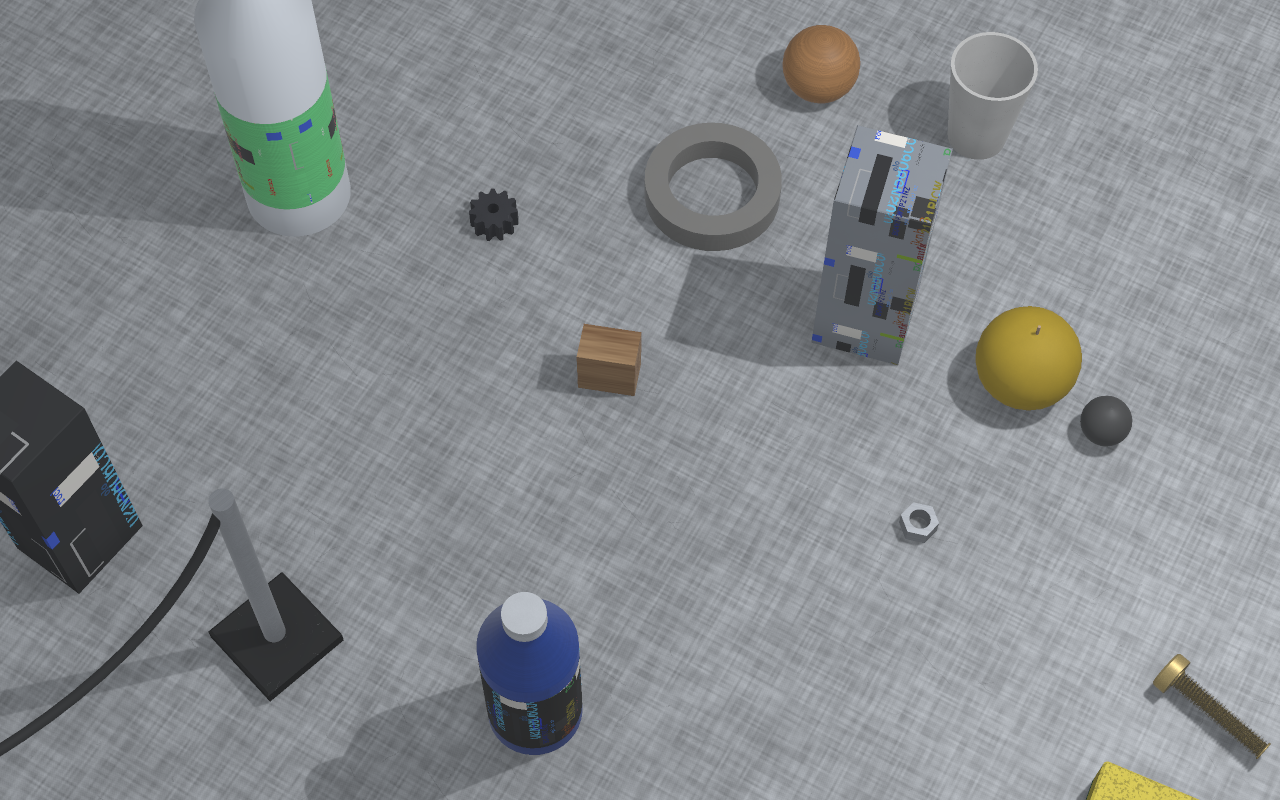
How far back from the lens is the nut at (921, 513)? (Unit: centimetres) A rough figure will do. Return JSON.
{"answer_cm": 154}
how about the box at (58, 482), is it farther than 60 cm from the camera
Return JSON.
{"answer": true}
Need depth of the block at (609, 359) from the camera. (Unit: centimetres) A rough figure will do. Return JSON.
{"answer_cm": 155}
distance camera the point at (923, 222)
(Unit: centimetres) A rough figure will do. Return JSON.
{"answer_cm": 143}
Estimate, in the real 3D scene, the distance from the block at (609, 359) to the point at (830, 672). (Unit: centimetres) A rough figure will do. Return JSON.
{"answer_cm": 30}
